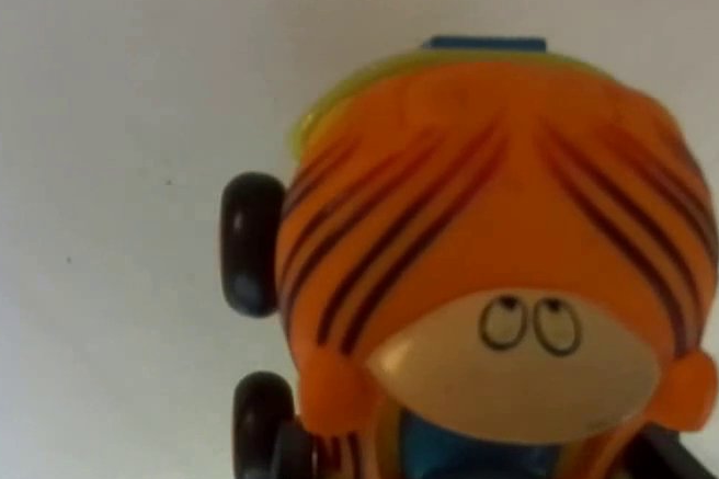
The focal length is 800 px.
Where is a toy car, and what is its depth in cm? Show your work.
Pixel: (476, 257)
Edges: (286, 337), (700, 340)
Size in pixels = √((700 − 286)² + (340 − 337)²) = 414 px
Physical size ≈ 6.6 cm
Distance = focal length × physical size ÷ size in pixels = 800 × 6.6 ÷ 414 = 12.8 cm
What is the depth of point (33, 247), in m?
0.22
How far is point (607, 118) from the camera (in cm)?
12.3
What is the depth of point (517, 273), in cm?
11.9
